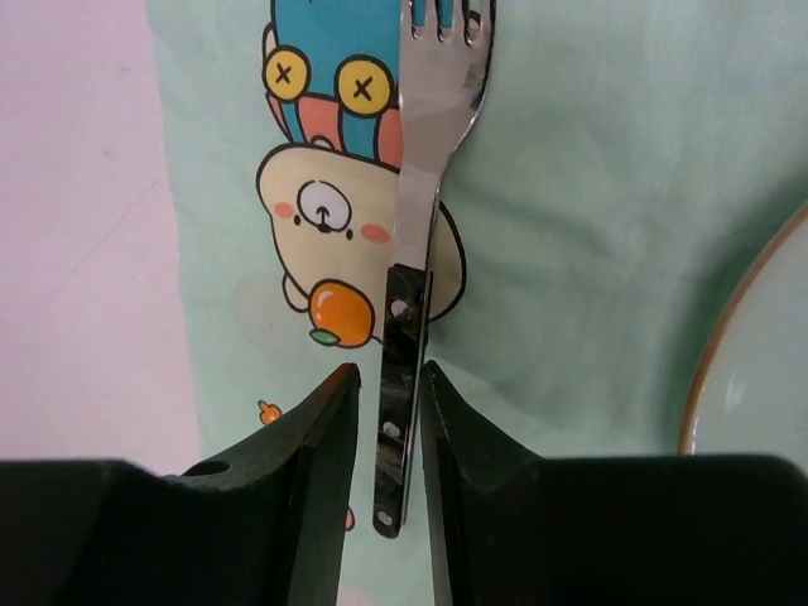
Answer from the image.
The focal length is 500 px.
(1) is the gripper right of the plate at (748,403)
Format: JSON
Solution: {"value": false}
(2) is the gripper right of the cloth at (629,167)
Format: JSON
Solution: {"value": false}
